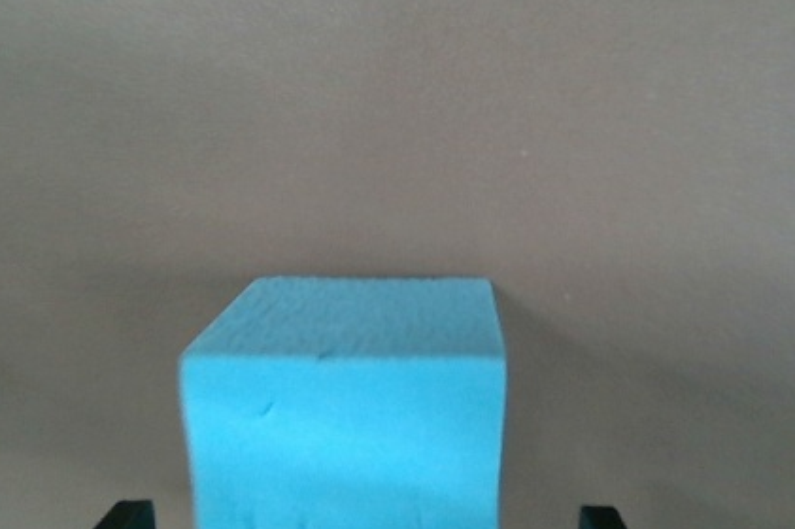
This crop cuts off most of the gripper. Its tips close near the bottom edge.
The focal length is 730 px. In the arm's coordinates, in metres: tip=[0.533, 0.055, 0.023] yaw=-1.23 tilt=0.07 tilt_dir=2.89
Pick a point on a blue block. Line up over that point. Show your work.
Blue block: at (348, 461)
Where the gripper would land: (373, 522)
Gap right in the image ≈ -0.001 m
Gap up in the image ≈ 0.028 m
Image right, in the arm's axes = (cos(yaw), sin(yaw)) = (cos(-1.23), sin(-1.23)) = (0.334, -0.942)
Image up, in the arm's axes = (-sin(yaw), cos(yaw)) = (0.942, 0.334)
Move = gap right * image right + gap up * image up = -0.001 * (0.334, -0.942) + 0.028 * (0.942, 0.334) = (0.026, 0.010) m
New position = tip + move = (0.533, 0.055) + (0.026, 0.010) = (0.559, 0.065) m
Length of the move = sqrt(0.026^2 + 0.010^2) = 0.028 m
Lined up already (within 0.02 m)? 0.028 >= 0.02, so no
